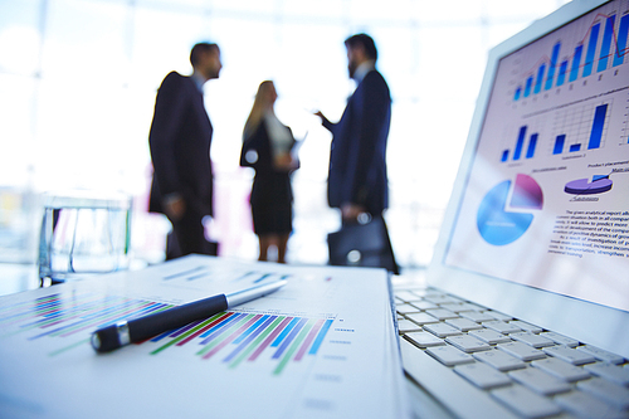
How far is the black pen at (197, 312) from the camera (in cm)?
25.1
